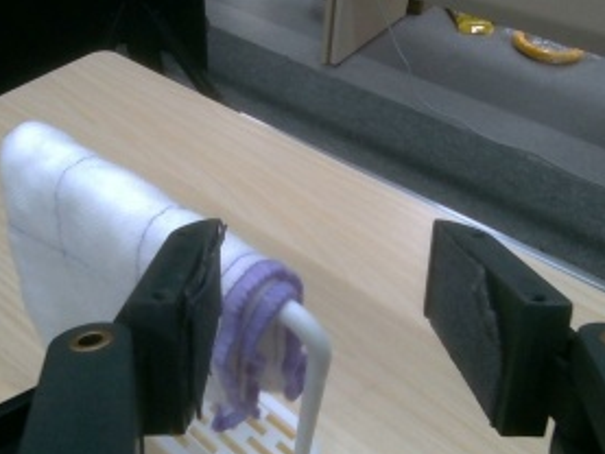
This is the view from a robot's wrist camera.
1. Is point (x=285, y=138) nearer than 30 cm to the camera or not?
no
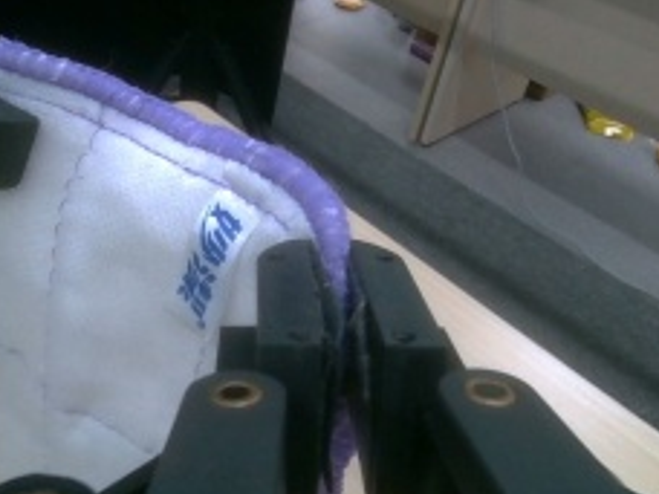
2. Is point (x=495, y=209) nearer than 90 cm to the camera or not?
no
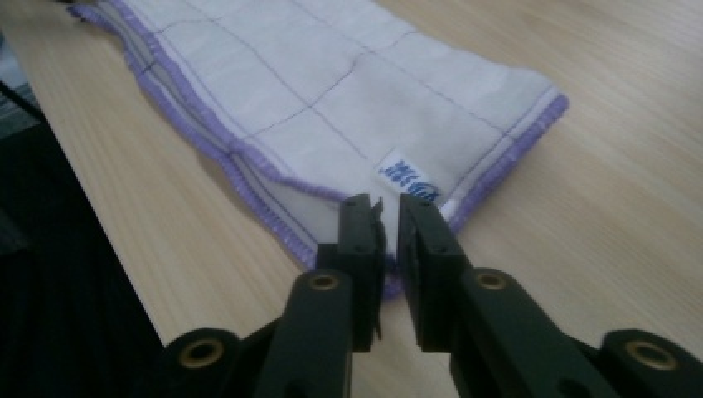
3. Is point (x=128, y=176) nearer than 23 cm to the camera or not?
yes
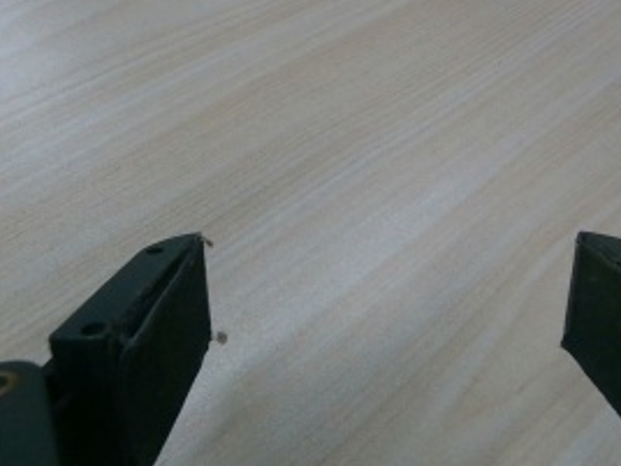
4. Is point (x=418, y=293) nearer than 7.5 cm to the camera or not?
no
